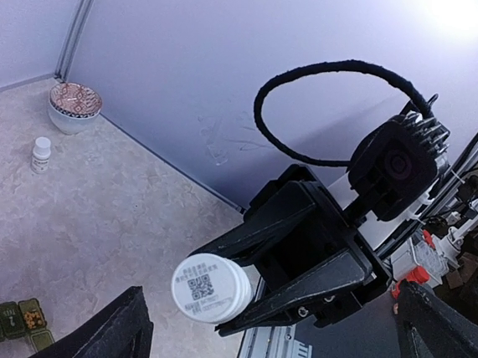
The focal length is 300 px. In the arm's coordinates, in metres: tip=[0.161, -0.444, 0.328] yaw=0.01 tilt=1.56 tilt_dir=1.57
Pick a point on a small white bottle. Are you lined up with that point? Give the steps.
Small white bottle: pixel (210, 288)
Going straight down, the gripper lands at: (237, 333)
Gap right in the image ≈ -0.020 m
Gap up in the image ≈ 0.003 m
Image right, in the arm's axes = (cos(yaw), sin(yaw)) = (cos(0.01), sin(0.01)) = (1.000, 0.010)
Image up, in the arm's axes = (-sin(yaw), cos(yaw)) = (-0.010, 1.000)
Move = gap right × image right + gap up × image up = -0.020 × (1.000, 0.010) + 0.003 × (-0.010, 1.000) = (-0.020, 0.003) m
Goal = tip + move = (0.161, -0.444) + (-0.020, 0.003) = (0.141, -0.441) m
Length of the move = √((-0.020)² + 0.003²) = 0.02022 m
Lined up (within 0.02 m)? 0.02022 ≥ 0.02, so no
